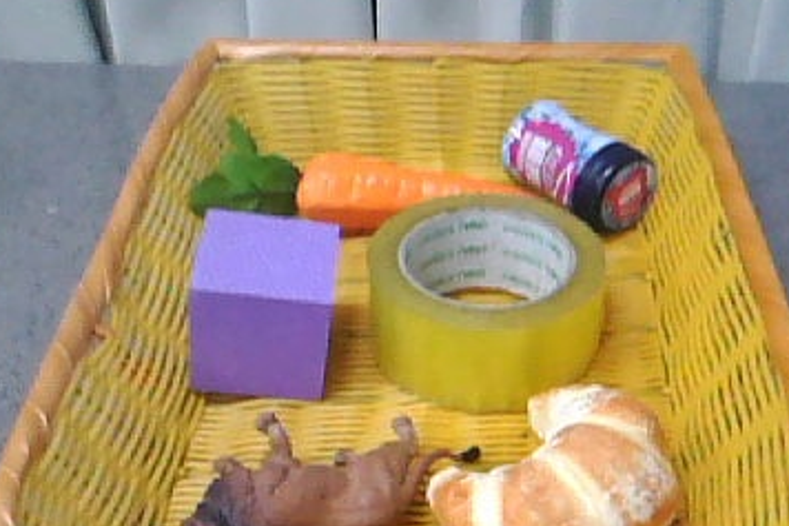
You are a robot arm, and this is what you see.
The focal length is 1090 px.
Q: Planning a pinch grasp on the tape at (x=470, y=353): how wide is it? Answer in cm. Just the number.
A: 10.2
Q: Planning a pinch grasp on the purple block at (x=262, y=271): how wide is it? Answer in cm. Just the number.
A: 5.7
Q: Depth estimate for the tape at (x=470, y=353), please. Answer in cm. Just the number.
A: 46.4
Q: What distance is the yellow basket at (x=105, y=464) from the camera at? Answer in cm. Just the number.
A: 42.0
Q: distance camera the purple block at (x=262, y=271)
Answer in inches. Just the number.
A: 18.3
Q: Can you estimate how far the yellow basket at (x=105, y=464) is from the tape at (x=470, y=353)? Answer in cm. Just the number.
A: 15.4
